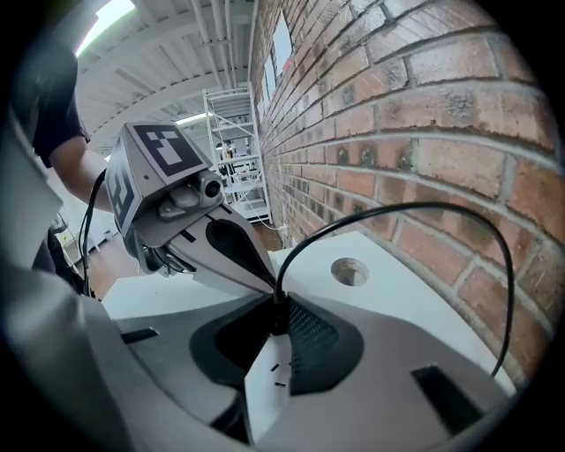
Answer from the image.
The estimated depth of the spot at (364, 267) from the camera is 0.188 metres.
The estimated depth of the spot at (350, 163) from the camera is 0.252 metres.
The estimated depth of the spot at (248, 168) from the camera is 3.028 metres.
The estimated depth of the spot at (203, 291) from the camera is 0.183 metres.
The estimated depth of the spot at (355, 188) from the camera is 0.260 metres.
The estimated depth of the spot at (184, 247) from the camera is 0.086 metres.
